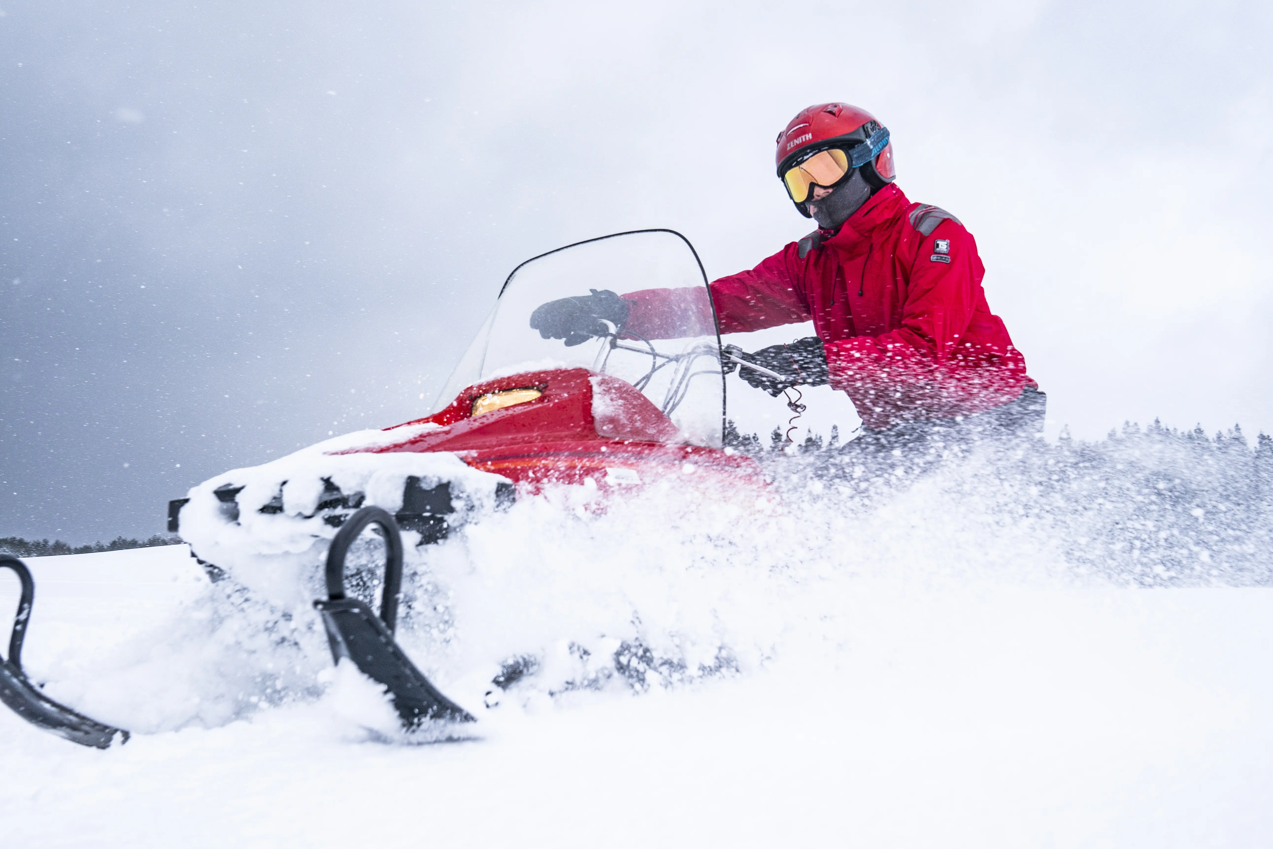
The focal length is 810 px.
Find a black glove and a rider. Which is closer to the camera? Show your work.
Black glove: pixel (581, 316), depth ≈ 156.1 cm
Rider: pixel (852, 294), depth ≈ 204.8 cm
Depths: 156.1 < 204.8
Answer: black glove
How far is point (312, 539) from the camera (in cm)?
108.0
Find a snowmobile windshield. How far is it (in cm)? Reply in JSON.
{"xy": [628, 348], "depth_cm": 153.2}
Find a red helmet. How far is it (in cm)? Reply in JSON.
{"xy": [835, 135], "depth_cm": 203.5}
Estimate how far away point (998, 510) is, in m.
2.013
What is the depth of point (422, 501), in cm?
104.4
